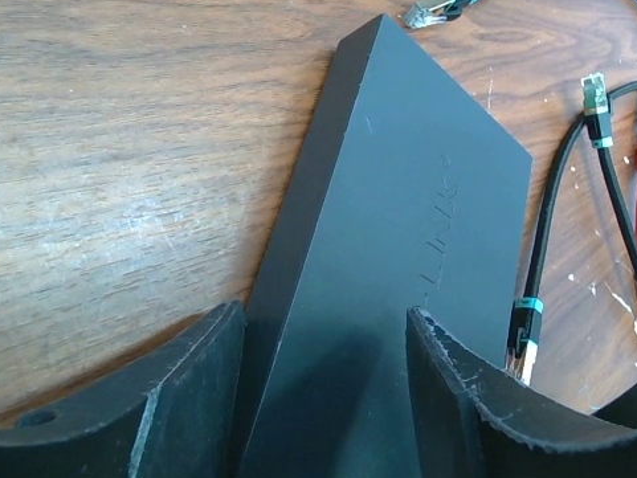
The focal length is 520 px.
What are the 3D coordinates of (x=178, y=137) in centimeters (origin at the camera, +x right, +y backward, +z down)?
(-4.2, -15.7, -3.1)

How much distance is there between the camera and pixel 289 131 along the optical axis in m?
0.182

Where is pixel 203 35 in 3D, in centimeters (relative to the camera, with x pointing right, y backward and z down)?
(-3.7, -16.8, -6.6)

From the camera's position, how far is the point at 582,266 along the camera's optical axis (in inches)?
11.34

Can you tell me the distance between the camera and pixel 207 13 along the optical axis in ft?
0.557

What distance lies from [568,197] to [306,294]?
0.693 feet

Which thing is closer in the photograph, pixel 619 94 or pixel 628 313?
pixel 628 313

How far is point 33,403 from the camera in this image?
12.7 centimetres

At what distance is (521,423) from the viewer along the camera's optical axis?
6.9 cm

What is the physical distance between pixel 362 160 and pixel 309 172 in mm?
18

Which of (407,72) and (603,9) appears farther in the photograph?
(603,9)

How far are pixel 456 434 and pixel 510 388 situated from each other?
0.016 meters

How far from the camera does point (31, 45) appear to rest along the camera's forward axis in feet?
0.452

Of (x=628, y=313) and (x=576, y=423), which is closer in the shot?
(x=576, y=423)

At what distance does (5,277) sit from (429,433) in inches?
4.09

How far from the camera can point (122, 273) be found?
0.467ft

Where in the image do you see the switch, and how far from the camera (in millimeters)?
[386, 256], 166 millimeters

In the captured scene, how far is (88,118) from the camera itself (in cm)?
14.3
